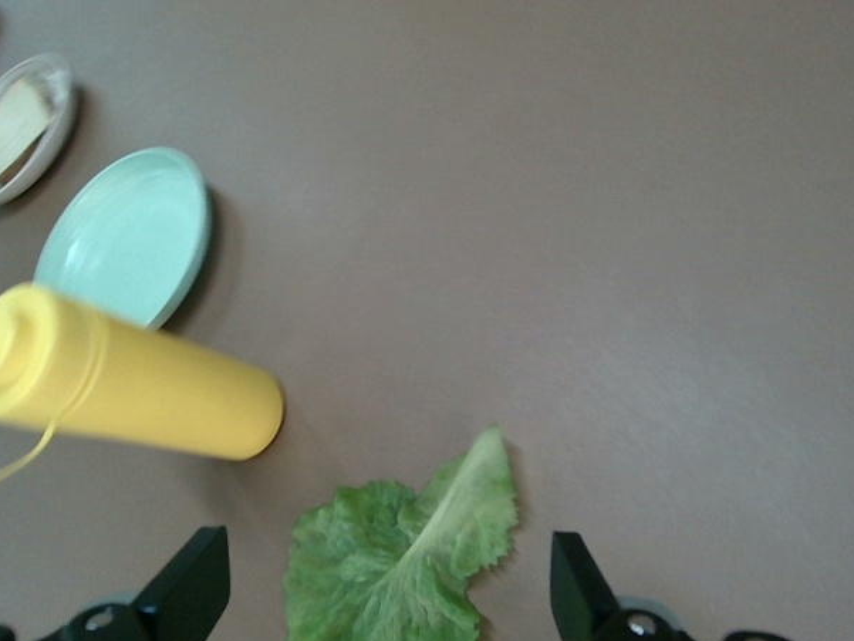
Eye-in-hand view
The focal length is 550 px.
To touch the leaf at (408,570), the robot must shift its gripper 0.0 centimeters to the right, 7.3 centimeters down and 11.6 centimeters forward.
